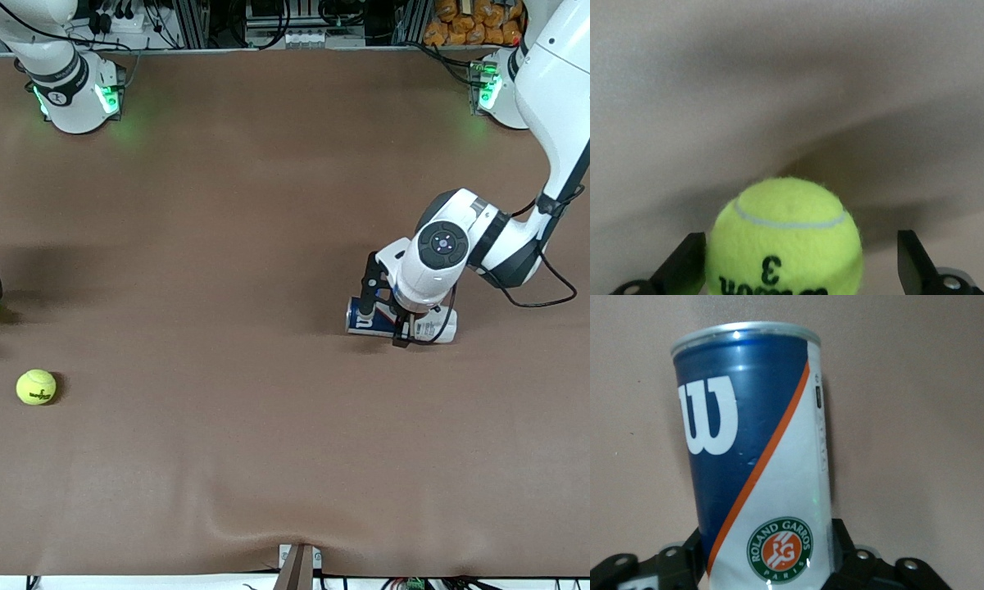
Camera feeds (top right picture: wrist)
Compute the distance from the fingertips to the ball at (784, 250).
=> Approximately 1.9 in
